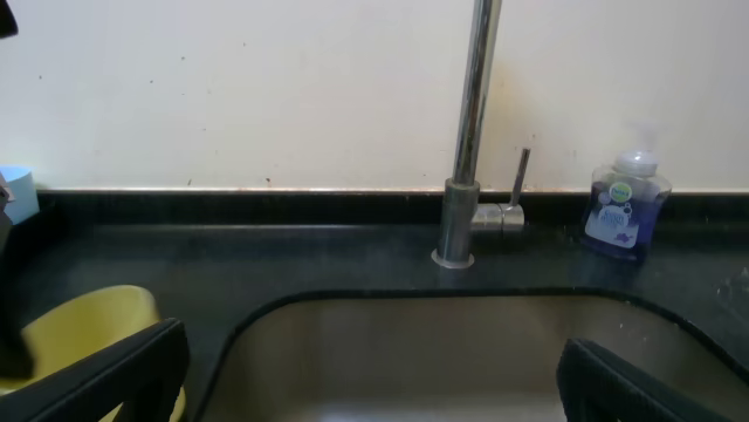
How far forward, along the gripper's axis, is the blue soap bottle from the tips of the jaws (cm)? 31.6 cm.
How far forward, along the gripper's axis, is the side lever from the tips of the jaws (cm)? 32.4 cm.
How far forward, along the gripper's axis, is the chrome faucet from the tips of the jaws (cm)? 29.5 cm.
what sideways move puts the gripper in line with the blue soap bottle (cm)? 28.7 cm to the right.
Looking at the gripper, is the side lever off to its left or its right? Right.
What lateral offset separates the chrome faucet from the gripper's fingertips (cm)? 9.1 cm to the right.
